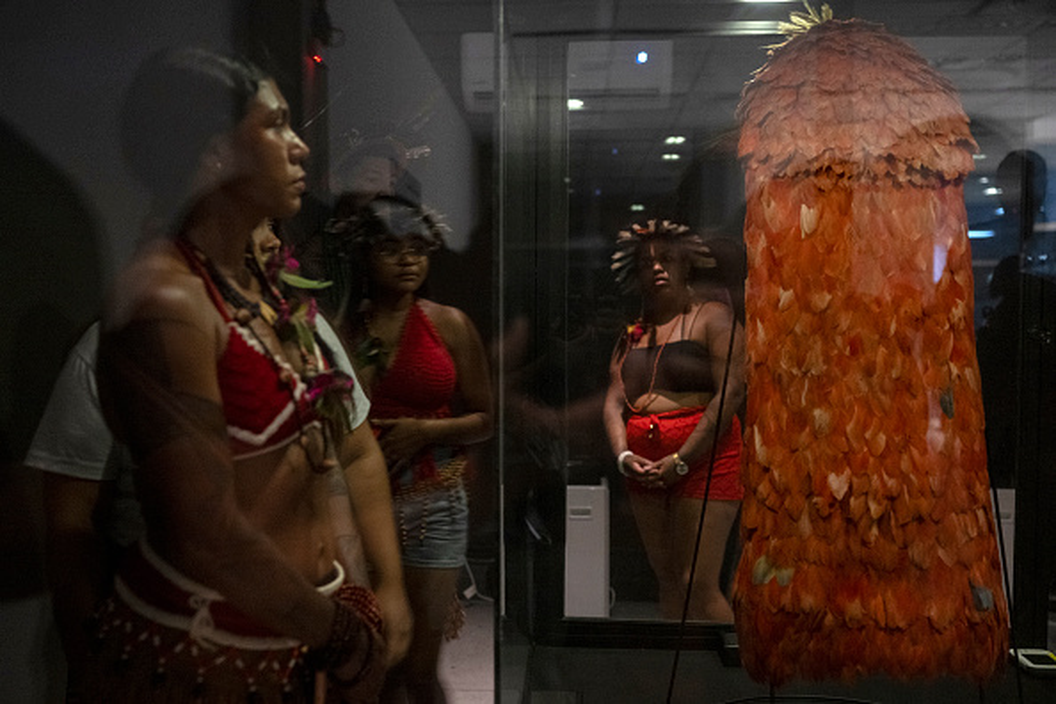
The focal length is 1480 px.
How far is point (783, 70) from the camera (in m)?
4.356
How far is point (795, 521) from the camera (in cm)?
430.9
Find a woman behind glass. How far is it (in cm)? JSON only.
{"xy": [676, 413], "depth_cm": 458.4}
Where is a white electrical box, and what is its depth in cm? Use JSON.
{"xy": [587, 552], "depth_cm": 481.4}
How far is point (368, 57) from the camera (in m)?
4.068
